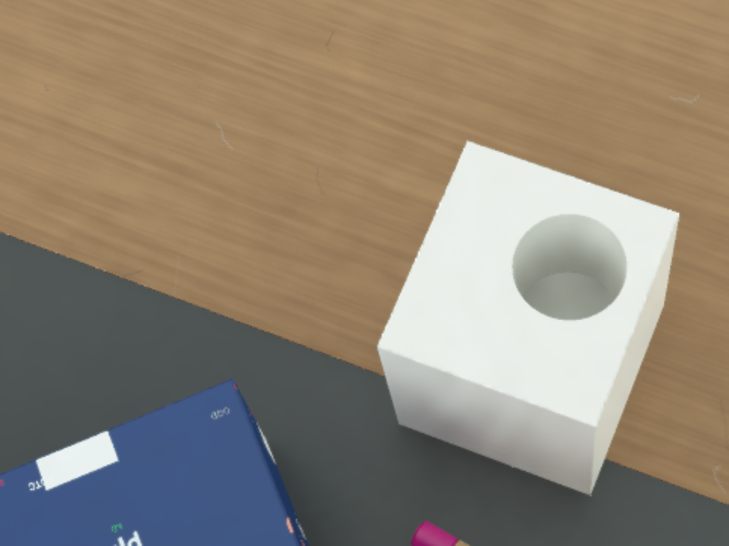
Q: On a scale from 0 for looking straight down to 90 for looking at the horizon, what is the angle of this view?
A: 23°
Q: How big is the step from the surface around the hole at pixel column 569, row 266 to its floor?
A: 4.8cm
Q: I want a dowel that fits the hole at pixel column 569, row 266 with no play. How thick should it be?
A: 3.5cm
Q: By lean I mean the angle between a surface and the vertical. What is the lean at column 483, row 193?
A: 90°
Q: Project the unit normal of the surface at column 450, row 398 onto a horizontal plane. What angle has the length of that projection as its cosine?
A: 0°
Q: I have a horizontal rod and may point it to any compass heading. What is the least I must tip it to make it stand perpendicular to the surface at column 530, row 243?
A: 0°
